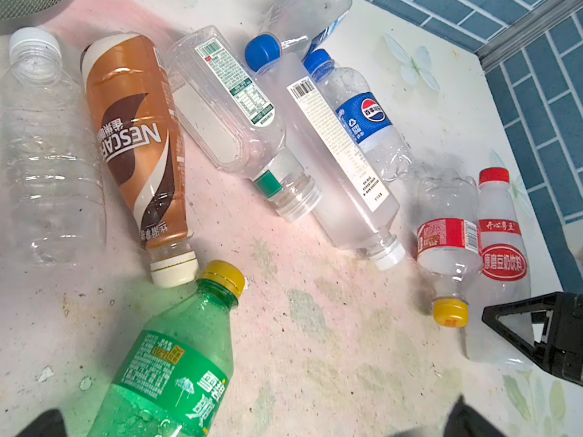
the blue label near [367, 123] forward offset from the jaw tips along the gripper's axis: 31.3 cm
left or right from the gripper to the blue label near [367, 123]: right
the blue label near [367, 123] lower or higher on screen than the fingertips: higher
